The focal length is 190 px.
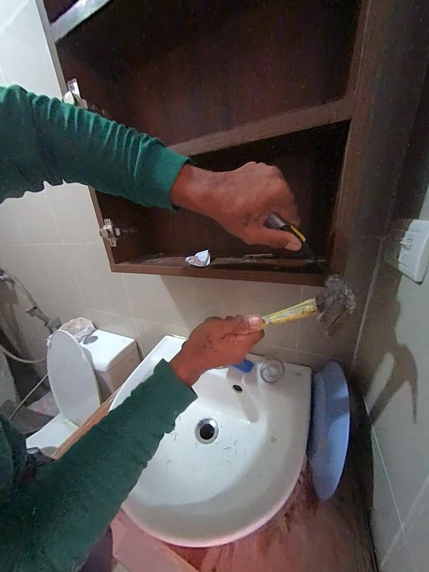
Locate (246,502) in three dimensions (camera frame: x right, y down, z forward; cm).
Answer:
(5.3, 35.7, 31.1)

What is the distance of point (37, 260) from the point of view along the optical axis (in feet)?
3.321

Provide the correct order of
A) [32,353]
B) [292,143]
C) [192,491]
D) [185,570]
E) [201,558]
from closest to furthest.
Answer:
[292,143], [201,558], [192,491], [185,570], [32,353]

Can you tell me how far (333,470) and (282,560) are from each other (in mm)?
156

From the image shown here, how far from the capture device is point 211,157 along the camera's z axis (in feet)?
0.953

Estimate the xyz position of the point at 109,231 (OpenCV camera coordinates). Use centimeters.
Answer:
(-23.7, -12.2, 42.4)

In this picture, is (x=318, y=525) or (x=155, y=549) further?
(x=155, y=549)

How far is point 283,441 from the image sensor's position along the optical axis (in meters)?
0.413

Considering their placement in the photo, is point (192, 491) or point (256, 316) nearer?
point (256, 316)

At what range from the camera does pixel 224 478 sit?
0.403 meters

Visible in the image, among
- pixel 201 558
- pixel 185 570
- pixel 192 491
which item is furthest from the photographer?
pixel 185 570

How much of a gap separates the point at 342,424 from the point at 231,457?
269mm

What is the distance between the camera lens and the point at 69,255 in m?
1.060

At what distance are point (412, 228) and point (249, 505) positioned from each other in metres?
0.474

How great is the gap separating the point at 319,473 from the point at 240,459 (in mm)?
186

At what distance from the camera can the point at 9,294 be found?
1011 mm

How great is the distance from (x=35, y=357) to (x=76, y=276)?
50.7cm

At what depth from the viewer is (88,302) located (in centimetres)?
113.8

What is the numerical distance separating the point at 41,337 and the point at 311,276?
4.748 feet

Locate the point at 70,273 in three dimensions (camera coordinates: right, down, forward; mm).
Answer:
(-829, -72, 1090)

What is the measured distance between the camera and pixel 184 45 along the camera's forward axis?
0.308 m

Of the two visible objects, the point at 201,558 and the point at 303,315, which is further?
the point at 201,558

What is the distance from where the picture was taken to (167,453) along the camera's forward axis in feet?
1.493
